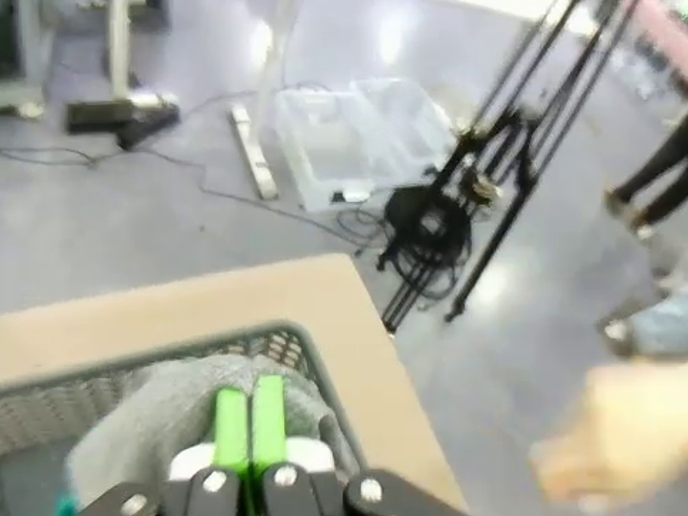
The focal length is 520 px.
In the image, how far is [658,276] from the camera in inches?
73.42

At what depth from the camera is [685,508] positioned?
1.247 metres

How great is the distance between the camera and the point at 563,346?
1573 millimetres

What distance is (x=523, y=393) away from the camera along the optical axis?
4.753 ft

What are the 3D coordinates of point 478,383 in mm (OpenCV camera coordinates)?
(394, 366, 1450)

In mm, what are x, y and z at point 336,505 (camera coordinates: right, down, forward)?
(-2, 48, 93)

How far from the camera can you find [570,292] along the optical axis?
172.9 cm

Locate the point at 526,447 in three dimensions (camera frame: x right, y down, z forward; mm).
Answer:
(518, 535, 1335)

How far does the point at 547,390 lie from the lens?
1465mm

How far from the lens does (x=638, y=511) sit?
1.238 m

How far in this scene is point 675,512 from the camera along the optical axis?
1.234 m

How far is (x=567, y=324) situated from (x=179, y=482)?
1.736 metres

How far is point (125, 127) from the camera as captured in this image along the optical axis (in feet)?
5.291
